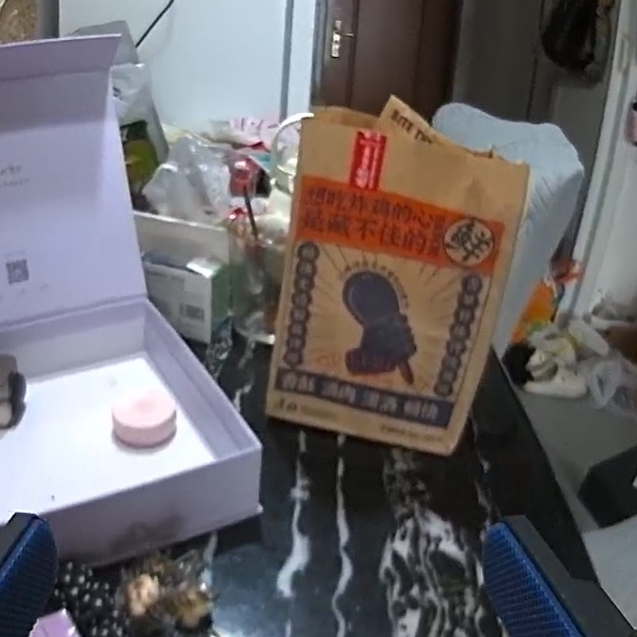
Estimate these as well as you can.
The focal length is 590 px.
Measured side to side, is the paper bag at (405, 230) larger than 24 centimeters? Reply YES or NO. NO
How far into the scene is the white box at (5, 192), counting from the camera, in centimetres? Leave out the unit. 45.2
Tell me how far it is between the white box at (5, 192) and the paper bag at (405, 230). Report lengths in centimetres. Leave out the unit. 33.2
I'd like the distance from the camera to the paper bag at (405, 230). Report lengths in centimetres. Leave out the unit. 37.0
